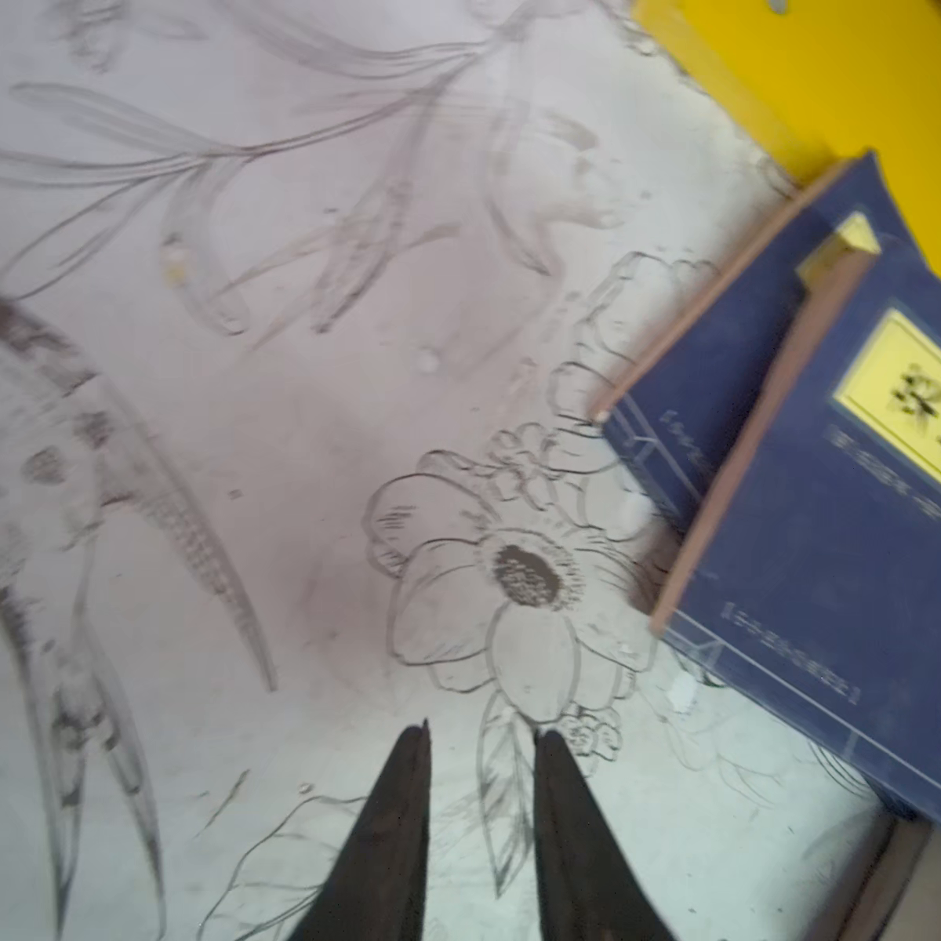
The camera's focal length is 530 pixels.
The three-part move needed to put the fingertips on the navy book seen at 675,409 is 63 mm to the right, 27 mm up and 93 mm forward.
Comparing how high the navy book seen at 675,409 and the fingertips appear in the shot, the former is higher.
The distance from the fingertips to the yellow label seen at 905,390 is 164 mm.
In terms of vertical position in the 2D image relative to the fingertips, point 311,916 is further down.
